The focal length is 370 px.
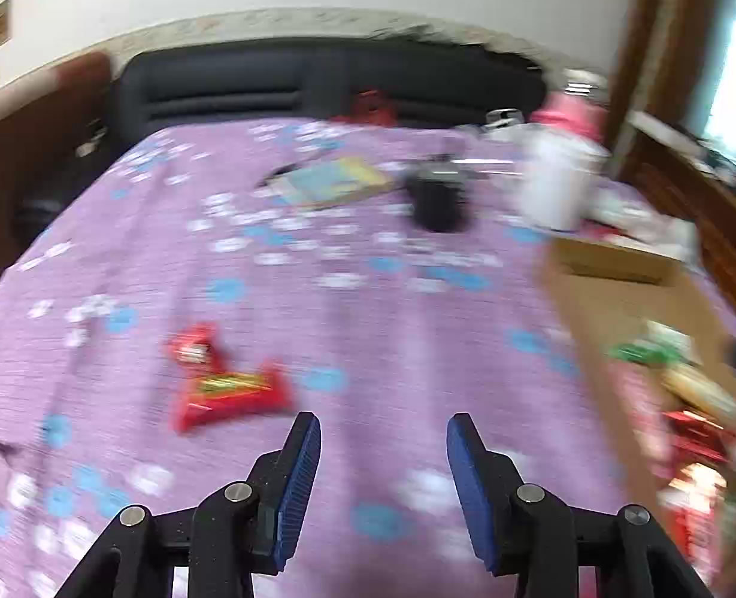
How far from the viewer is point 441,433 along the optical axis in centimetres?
19.7

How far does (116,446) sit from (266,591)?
0.118 m

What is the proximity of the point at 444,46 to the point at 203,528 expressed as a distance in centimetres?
157.6

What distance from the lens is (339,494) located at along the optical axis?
0.550 ft

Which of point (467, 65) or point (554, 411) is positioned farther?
point (467, 65)

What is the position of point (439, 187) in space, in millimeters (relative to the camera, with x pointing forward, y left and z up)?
(317, -63, 101)

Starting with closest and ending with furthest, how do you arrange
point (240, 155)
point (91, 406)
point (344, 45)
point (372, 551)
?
1. point (372, 551)
2. point (91, 406)
3. point (240, 155)
4. point (344, 45)

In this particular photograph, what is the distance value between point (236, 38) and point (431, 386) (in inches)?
64.05

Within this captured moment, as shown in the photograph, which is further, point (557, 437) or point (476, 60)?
point (476, 60)

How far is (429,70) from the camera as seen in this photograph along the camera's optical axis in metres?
1.173

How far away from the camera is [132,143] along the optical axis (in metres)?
1.147

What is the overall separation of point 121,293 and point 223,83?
4.053 feet

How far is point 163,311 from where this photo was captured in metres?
0.238

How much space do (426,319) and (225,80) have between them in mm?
1327

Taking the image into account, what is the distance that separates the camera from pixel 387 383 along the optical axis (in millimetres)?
218

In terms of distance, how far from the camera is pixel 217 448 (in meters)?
0.177

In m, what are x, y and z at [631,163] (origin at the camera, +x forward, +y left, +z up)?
(1.094, -1.014, 0.553)

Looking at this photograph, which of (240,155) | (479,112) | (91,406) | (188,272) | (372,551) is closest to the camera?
(372,551)

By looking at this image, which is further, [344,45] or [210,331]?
[344,45]

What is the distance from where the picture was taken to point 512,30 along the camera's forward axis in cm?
119.2

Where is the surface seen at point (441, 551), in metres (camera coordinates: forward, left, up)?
(0.148, -0.035, -0.124)

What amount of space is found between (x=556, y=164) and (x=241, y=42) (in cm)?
135.4

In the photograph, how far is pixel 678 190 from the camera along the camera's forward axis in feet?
2.721
